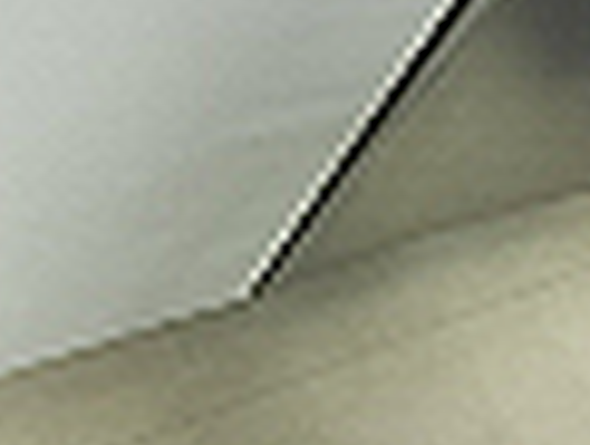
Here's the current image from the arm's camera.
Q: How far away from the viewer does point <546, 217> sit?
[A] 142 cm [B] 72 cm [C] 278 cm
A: [A] 142 cm
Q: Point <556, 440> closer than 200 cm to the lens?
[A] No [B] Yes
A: [B] Yes
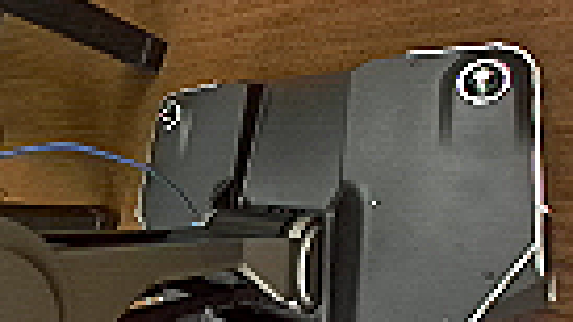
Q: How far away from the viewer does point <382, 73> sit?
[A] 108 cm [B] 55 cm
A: [B] 55 cm
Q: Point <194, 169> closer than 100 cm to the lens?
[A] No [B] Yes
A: [B] Yes
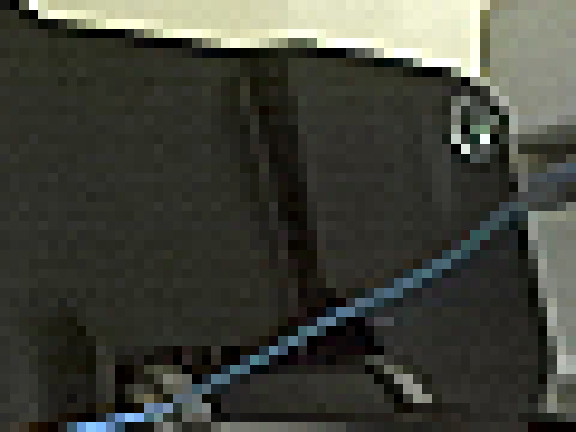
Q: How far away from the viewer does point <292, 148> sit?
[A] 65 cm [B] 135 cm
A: [A] 65 cm
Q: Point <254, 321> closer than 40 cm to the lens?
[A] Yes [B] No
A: [B] No
